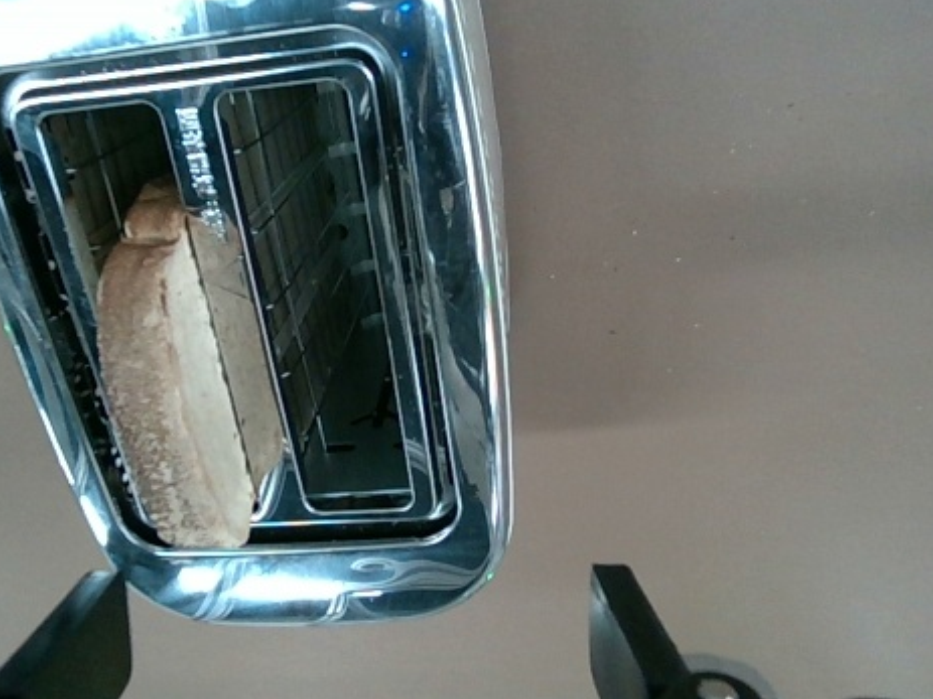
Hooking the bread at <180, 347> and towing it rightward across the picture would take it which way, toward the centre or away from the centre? Toward the centre.
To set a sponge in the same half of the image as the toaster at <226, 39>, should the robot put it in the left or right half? Left.
